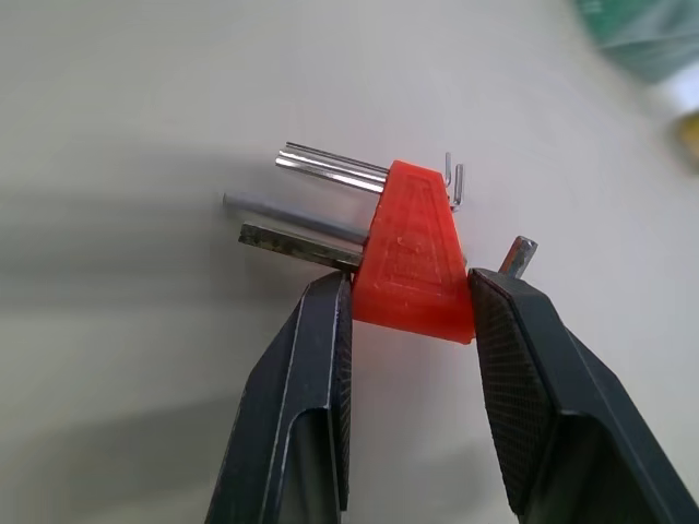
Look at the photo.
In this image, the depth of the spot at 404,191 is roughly 11.6 cm.
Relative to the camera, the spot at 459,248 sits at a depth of 10.4 cm.
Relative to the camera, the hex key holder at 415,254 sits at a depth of 10.2 cm.
